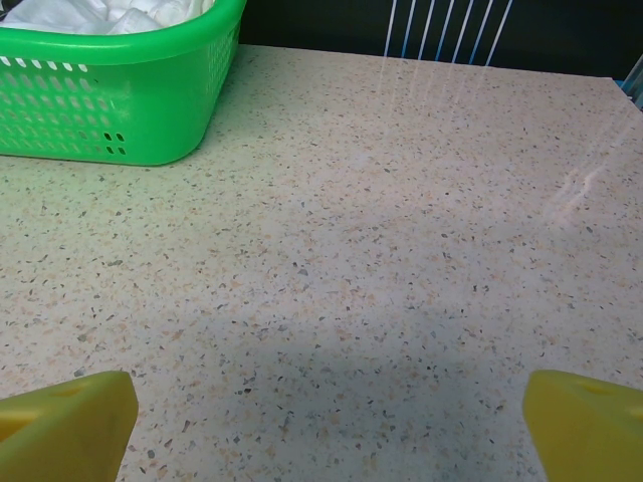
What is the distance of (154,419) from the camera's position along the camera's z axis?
0.160 meters

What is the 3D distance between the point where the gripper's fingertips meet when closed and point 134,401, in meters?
0.047

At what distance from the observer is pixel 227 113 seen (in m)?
0.310

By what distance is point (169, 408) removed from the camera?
16.3 centimetres

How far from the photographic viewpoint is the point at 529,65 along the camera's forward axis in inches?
16.42

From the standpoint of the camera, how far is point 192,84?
22.4 cm

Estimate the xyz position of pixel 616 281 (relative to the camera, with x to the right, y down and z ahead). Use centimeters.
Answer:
(16.9, 2.1, 22.4)

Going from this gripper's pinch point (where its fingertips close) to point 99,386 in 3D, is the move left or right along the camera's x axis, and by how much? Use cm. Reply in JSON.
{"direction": "left", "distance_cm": 4.8}

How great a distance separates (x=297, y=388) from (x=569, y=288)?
0.527ft

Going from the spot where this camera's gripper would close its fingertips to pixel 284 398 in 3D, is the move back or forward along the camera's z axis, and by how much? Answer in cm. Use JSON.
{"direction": "forward", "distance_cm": 7.7}

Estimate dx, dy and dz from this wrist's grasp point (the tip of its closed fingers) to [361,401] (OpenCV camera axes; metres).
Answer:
(0.015, 0.033, 0.078)

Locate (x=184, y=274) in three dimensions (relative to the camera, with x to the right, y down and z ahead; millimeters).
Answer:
(-73, 16, 208)

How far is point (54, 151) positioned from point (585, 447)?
0.964 feet

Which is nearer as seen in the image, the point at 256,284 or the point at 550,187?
the point at 256,284

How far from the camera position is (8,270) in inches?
7.96

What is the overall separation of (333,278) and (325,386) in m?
0.059

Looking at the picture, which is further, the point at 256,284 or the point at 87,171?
the point at 87,171

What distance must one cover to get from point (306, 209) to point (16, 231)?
0.166m

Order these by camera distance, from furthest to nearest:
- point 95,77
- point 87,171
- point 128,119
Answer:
1. point 87,171
2. point 128,119
3. point 95,77

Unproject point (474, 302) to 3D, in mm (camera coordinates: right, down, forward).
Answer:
(81, 31, 208)

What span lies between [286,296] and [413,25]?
332 mm

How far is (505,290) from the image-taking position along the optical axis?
0.704 feet

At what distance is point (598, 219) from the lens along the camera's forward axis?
0.846 ft

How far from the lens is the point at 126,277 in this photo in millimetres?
204

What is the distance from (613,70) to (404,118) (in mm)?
271

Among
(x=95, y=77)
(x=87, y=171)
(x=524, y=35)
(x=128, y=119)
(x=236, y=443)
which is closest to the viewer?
(x=236, y=443)
